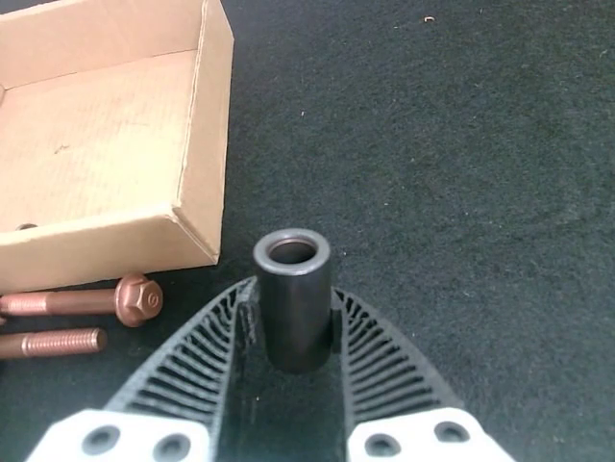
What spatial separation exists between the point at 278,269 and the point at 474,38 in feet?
0.587

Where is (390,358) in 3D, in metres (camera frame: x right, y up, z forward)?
(0.016, -0.028, 0.097)

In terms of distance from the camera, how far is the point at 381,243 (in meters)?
0.171

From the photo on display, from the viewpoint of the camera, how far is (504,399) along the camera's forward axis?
0.136 meters

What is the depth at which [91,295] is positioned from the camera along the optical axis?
171mm

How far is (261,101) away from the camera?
224 mm

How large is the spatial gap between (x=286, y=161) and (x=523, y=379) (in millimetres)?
129

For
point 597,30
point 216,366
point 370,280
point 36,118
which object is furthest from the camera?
point 36,118

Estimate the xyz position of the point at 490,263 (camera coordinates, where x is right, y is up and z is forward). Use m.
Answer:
(0.063, -0.012, 0.159)

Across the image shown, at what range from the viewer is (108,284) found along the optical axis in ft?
0.603

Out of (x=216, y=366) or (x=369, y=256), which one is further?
(x=369, y=256)

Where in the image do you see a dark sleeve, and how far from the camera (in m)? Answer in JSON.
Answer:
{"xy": [290, 323], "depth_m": 0.109}

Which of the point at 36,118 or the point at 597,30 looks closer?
the point at 597,30

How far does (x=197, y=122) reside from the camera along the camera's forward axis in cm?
17.8

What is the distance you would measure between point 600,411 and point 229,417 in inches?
4.44

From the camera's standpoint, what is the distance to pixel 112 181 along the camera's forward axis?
21.4 centimetres

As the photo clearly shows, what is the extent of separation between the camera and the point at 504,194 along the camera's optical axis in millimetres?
171
